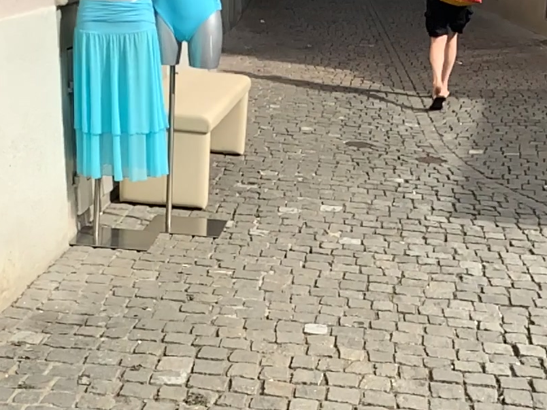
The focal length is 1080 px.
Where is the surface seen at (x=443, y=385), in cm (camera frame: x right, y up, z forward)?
(56, -59, 353)

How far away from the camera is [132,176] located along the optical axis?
15.5 ft

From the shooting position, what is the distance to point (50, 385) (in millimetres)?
3322

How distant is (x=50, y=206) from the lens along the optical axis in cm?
441

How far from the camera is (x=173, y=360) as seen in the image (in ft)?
11.8

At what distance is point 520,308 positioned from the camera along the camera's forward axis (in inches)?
169

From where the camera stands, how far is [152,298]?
13.6ft

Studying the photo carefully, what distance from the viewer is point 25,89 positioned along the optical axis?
409 cm

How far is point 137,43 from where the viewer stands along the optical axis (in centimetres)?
456

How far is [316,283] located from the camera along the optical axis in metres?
4.46
